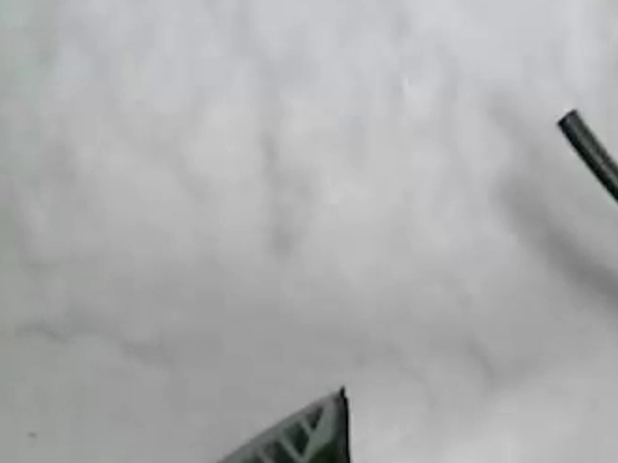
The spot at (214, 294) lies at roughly 140 millimeters from the camera.
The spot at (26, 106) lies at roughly 141 millimeters from the camera.
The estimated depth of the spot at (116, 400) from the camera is 145 millimeters.
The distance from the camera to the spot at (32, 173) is 142 millimeters.
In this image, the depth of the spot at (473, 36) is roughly 129 millimeters.
